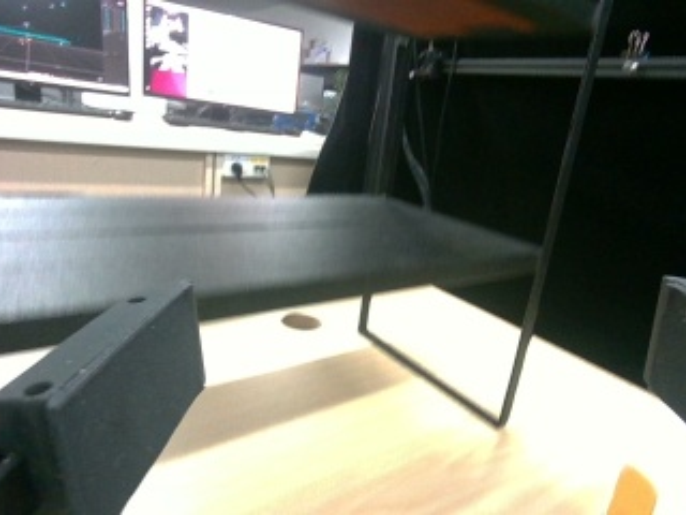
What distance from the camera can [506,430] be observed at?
41.6 centimetres

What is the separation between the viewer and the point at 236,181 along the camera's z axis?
70.85 inches

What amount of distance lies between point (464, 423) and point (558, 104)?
1.04m

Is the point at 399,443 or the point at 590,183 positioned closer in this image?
the point at 399,443

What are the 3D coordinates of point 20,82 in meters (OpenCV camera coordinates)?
(-1.088, -0.593, 1.679)

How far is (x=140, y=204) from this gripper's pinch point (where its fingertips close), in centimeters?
28.9

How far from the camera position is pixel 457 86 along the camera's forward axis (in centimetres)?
142.5

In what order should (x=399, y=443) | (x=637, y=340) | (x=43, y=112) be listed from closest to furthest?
(x=399, y=443) < (x=637, y=340) < (x=43, y=112)

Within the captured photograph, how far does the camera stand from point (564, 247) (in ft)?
3.87

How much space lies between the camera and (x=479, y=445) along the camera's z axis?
393 mm

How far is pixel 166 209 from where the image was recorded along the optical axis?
0.34 m

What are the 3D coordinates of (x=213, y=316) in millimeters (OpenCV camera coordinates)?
(-58, 27, 218)

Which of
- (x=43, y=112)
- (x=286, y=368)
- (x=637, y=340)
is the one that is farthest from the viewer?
(x=43, y=112)

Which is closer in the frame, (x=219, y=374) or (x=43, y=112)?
(x=219, y=374)

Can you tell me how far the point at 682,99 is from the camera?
0.93m

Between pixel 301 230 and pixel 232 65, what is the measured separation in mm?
1882

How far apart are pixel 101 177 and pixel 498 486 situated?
5.102ft

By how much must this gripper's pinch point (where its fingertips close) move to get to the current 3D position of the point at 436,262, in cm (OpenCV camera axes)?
(3.9, -0.4, 17.8)

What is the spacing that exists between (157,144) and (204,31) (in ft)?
1.98

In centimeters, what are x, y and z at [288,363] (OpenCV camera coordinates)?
(-5.6, 11.1, 49.6)

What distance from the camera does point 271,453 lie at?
363 mm

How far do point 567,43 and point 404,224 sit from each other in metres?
1.03

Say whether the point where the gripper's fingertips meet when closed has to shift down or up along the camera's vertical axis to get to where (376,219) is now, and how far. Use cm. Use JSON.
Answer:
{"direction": "up", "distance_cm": 3.8}

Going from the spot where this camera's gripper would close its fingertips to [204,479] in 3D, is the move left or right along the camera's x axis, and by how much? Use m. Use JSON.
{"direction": "left", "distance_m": 0.116}

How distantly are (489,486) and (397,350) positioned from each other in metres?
0.20

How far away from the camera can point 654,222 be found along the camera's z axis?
1.00 metres

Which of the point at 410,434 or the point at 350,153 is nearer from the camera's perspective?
the point at 410,434
